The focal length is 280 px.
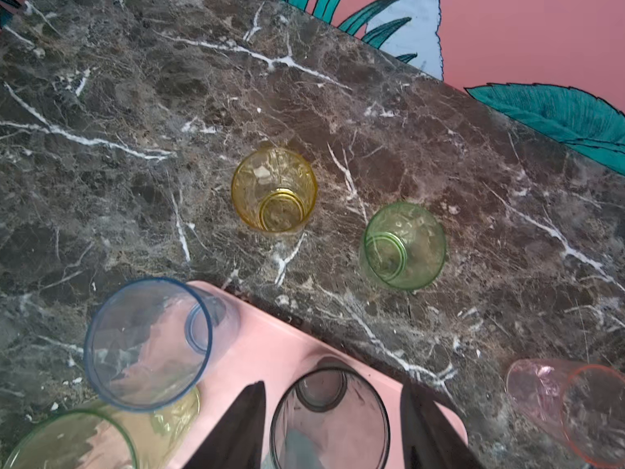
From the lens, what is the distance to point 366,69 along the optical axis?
0.413 meters

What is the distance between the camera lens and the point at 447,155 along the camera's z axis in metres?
0.388

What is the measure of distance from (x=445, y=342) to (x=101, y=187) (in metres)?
0.470

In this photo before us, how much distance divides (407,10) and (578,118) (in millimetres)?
280

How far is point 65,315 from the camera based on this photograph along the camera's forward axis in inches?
13.20

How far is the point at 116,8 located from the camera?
1.381 ft

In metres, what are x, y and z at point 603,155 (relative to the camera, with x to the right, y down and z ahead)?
(0.443, -0.113, 0.394)

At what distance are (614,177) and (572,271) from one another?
16.1 cm

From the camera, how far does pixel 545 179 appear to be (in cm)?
38.4

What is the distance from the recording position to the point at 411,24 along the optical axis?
0.382 metres

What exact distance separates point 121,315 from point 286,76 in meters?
0.346

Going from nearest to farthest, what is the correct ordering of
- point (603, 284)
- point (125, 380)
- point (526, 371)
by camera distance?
1. point (125, 380)
2. point (526, 371)
3. point (603, 284)

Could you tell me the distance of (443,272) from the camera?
1.162 feet

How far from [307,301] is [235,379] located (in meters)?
0.115

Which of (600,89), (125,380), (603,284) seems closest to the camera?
(125,380)

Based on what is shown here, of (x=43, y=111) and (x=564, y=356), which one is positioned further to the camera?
(x=43, y=111)

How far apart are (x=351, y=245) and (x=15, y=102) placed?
0.466 meters

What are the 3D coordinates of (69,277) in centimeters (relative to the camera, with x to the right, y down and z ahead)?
(-28.3, 4.7, 34.4)

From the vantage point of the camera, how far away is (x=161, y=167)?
374 millimetres

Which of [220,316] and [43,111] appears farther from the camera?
[43,111]

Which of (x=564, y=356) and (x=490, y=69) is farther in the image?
(x=490, y=69)

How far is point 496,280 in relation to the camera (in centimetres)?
35.3

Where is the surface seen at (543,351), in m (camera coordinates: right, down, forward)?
(0.301, 0.142, 0.335)
